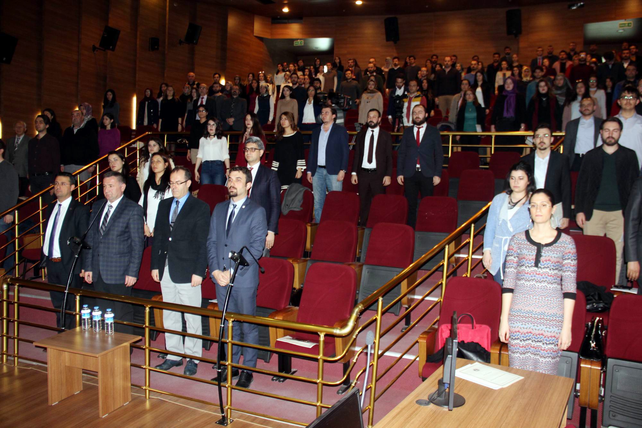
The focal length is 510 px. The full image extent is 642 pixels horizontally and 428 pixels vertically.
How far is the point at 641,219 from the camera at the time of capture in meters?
3.50

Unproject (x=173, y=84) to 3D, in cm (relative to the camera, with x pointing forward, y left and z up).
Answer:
(1319, 380, 333)

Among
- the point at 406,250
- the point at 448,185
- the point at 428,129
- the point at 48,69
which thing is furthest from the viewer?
the point at 48,69

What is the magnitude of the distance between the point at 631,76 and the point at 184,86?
25.9 feet

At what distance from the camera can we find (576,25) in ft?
42.4

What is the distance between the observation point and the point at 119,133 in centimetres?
805

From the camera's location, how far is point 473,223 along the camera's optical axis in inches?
157

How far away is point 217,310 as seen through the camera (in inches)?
140

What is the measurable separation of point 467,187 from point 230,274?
355cm

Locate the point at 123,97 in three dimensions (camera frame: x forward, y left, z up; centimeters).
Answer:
(1173, 452, 266)

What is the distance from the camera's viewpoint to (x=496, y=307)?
10.8 feet

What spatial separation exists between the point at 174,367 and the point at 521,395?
2.67 m

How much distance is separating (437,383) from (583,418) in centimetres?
130

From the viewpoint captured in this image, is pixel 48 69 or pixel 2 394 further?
pixel 48 69

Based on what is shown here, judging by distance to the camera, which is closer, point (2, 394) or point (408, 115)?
point (2, 394)

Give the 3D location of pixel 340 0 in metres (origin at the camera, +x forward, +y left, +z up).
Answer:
(13.69, -0.51, 5.72)

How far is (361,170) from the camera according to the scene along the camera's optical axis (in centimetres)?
562

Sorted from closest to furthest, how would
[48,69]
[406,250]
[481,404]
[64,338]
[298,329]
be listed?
[481,404] < [298,329] < [64,338] < [406,250] < [48,69]

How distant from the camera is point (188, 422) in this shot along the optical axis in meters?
2.95

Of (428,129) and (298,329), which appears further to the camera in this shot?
(428,129)

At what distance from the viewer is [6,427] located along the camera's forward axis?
2.95 metres

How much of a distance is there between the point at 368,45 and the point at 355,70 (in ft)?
14.5

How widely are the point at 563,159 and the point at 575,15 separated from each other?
10778 mm
